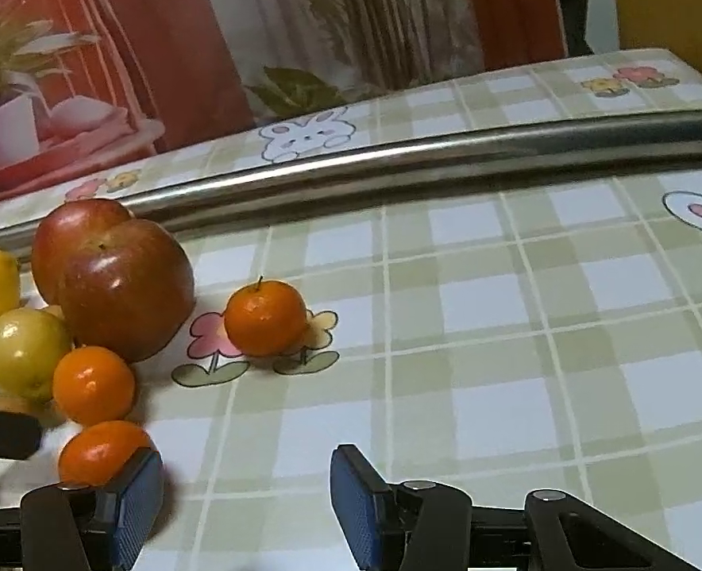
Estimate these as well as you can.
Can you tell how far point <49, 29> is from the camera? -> Point <49, 29> sits about 58.9 centimeters away.
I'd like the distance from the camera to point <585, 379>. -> Point <585, 379> sits about 20.6 centimeters away.
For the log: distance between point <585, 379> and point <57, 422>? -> Somewhere around 23.1 centimeters.
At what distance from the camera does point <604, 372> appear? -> I'd estimate 20.5 centimeters.
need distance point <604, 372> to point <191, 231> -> Around 25.6 centimeters, point to point.
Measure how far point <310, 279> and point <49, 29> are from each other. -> Just about 53.6 centimeters.
